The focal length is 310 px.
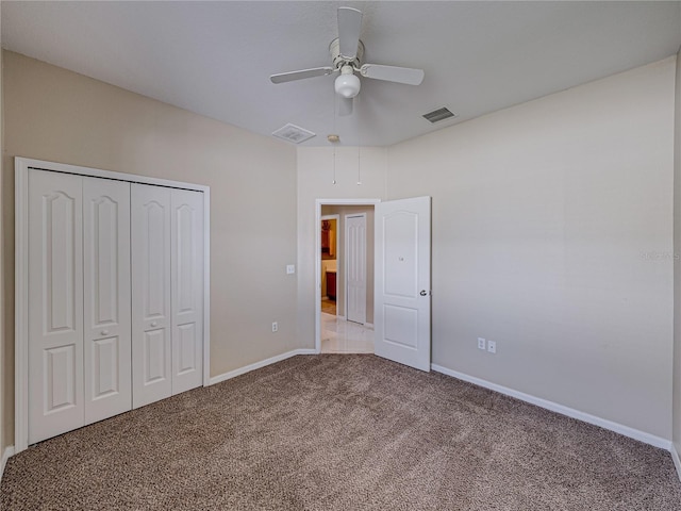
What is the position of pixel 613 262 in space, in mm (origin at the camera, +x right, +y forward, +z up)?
(2098, 2373, -53)

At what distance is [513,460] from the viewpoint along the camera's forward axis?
205 cm

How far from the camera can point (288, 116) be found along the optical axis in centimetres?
310

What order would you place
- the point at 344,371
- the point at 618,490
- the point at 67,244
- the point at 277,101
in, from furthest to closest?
the point at 344,371 > the point at 277,101 > the point at 67,244 > the point at 618,490

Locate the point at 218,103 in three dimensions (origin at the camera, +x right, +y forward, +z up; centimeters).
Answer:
(-113, 286, 140)

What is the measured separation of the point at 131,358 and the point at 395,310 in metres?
2.76

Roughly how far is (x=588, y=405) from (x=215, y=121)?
4269mm

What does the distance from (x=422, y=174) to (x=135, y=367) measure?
3.51 metres

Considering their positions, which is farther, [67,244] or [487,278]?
[487,278]

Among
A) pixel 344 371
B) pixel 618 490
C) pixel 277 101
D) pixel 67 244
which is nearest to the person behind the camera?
pixel 618 490

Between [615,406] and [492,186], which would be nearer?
[615,406]

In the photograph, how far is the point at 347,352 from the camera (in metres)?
4.18

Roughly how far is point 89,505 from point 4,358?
44.6 inches

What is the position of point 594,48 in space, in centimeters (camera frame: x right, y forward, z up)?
(170, 206, 138)

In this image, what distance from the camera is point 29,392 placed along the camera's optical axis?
7.09 ft

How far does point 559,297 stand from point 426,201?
1.59 metres

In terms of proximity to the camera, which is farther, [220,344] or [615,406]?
[220,344]

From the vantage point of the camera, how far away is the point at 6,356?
2043mm

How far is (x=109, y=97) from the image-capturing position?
2.52m

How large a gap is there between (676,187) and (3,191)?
4.49 meters

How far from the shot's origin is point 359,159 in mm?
4016

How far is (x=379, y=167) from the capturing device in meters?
4.03

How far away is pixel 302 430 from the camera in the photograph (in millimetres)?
2383
